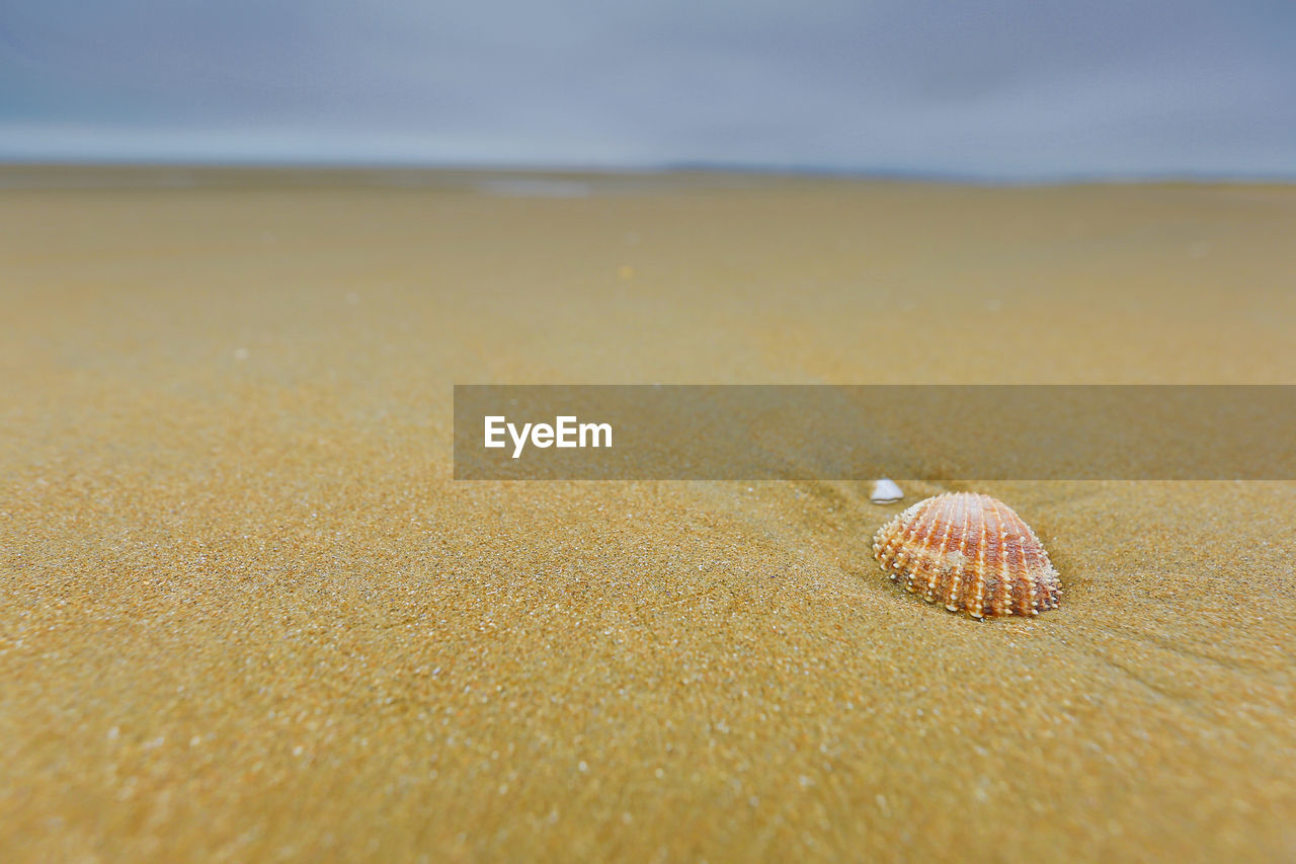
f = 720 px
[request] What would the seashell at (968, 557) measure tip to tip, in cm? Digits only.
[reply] 4.6
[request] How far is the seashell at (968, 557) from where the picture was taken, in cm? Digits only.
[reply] 17.3
